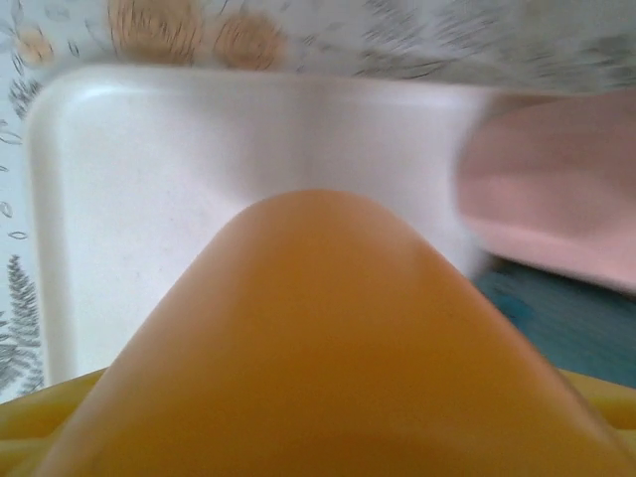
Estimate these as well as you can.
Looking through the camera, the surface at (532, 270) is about 0.196 m away.
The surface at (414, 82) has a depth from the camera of 0.193 m.
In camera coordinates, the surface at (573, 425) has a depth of 0.061 m.
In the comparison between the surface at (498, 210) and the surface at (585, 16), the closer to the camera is the surface at (498, 210).
